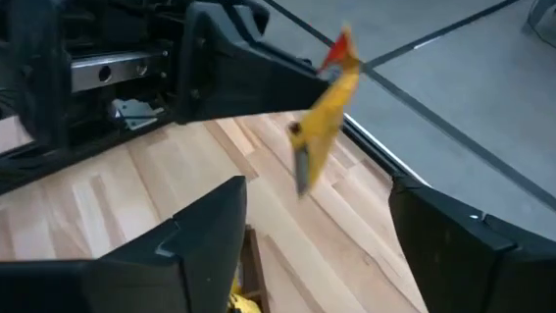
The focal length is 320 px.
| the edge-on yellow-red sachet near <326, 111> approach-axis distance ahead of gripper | 3.8 centimeters. |
